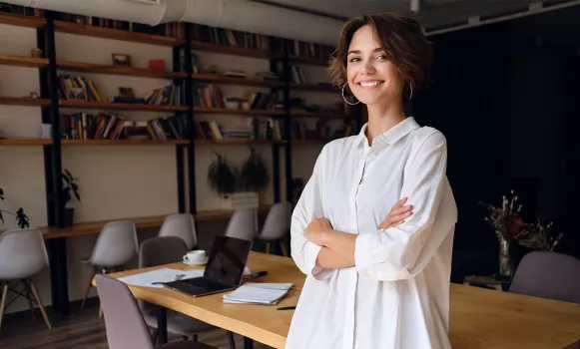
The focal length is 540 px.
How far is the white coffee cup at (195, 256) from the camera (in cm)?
288.1
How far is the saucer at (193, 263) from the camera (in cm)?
287.5
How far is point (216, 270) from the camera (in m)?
2.426
